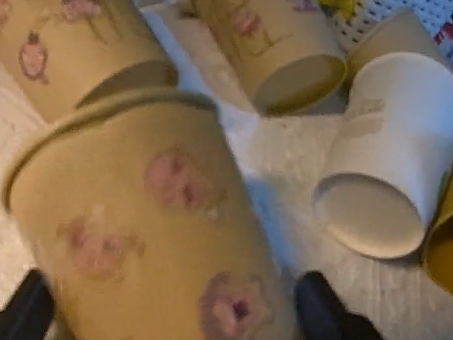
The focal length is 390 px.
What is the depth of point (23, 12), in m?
0.128
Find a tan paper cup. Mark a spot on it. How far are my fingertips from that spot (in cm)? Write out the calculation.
Where the fingertips would meet: pixel (171, 279), depth ≈ 13.1 cm
Tan paper cup: pixel (131, 204), depth ≈ 8.2 cm
Forward = object depth − fingertip depth = 8.2 − 13.1 = -4.9 cm
Right of the fingertips ≈ -0.8 cm
Down from the fingertips ≈ -2.9 cm
Total distance = √(forward² + right² + down²) = √((-4.9)² + (-0.8)² + (-2.9)²) = 5.7 cm
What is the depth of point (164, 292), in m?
0.078
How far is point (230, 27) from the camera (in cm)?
18.4
